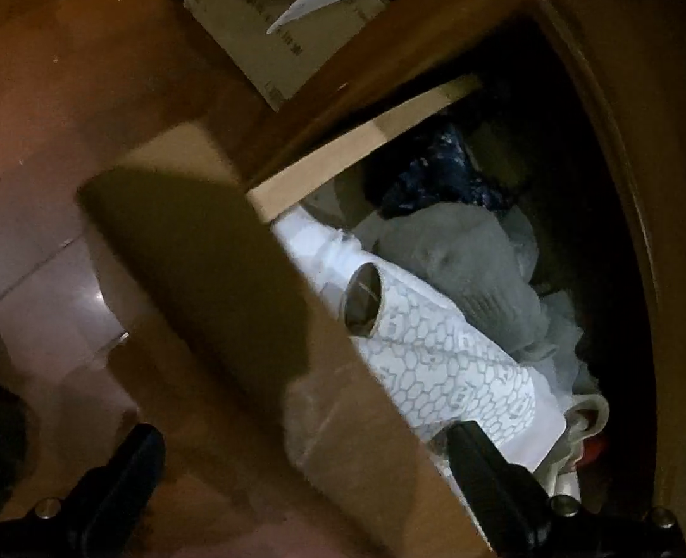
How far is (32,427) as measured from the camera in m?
0.32

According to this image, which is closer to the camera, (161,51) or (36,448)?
(36,448)

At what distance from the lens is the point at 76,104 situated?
385 millimetres

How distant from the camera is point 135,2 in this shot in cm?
43.5

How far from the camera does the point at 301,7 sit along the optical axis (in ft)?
0.69

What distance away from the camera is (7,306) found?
1.052 ft

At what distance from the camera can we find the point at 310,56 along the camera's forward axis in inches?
16.95

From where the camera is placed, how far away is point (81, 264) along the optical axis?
0.38 metres

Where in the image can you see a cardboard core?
[435,358]

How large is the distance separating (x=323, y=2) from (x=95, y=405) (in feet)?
1.50

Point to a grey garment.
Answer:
(467,264)

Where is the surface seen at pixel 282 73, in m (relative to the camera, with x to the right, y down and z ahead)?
(-0.076, -0.283, 0.481)

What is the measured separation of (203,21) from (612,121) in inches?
23.31

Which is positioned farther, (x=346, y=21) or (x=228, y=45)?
(x=228, y=45)

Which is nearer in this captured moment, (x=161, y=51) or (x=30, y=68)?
(x=30, y=68)

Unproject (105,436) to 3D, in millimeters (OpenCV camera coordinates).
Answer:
(-273, 179, 365)

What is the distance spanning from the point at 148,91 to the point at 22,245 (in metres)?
0.26

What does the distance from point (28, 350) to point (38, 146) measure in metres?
0.25

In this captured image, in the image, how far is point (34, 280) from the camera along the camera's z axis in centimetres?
34.4
